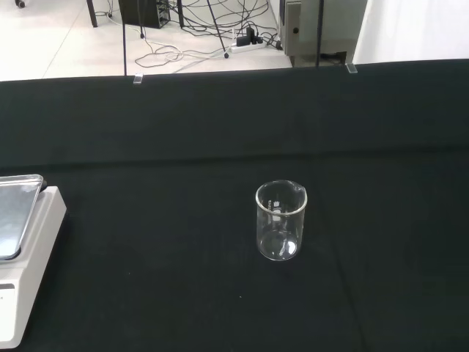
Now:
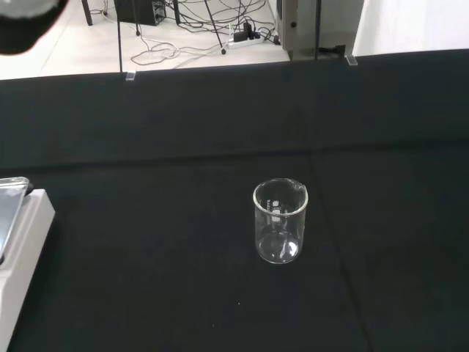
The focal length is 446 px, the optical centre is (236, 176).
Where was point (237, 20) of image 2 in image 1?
[240, 24]
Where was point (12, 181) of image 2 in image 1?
[27, 178]
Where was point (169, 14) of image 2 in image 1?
[173, 17]
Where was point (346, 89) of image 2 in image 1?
[345, 96]
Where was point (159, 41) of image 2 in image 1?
[163, 44]
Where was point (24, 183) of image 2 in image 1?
[38, 180]
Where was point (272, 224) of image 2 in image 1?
[272, 223]
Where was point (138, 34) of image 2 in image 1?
[142, 37]
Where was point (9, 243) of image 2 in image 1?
[26, 236]
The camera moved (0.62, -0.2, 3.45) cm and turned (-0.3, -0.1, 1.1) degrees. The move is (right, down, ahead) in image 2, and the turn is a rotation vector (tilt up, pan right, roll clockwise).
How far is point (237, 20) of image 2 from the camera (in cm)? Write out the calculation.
Match in image 1: (240, 24)
Lens distortion: small
Corrected for the turn = (240, 24) rotated by (0.3, 0.1, -1.1) degrees = (238, 21)
Parallax in x = 238 - 237 = 1 px, too small to triangulate
Depth by eye ~ 295.6 cm
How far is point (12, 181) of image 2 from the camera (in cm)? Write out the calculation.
Match in image 1: (27, 178)
Lens distortion: small
Corrected for the turn = (27, 178) rotated by (0.3, 0.1, -1.1) degrees = (28, 180)
Parallax in x = 28 - 12 = 16 px
Pixels from centre = 28 - 236 = -208 px
Depth = (focal length * move right - pixels from centre * move ahead) / parallax = (446 * 0.62 - (-208) * 3.45) / 16 = (276.52 - (-717.6)) / 16 = 994.12 / 16 = 62.1 cm
